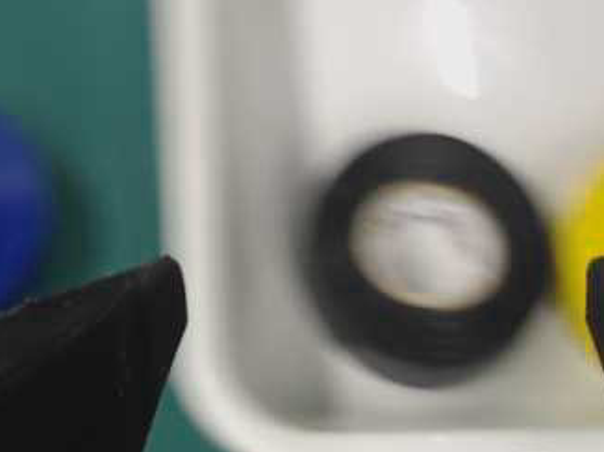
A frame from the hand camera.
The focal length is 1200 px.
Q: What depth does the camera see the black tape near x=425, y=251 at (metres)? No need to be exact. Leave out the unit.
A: 0.35
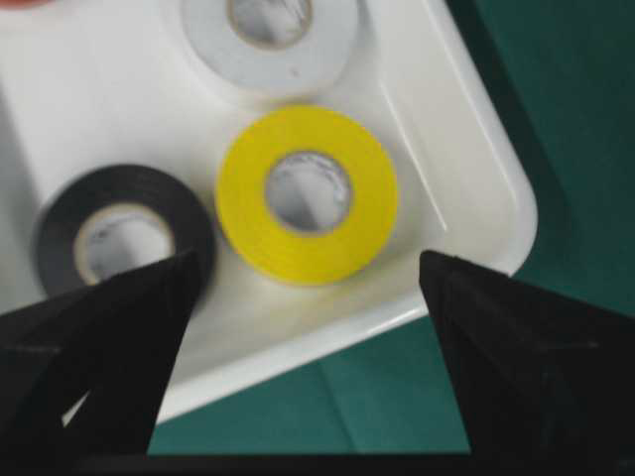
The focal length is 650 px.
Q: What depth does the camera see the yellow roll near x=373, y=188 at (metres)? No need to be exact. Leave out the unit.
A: 0.27
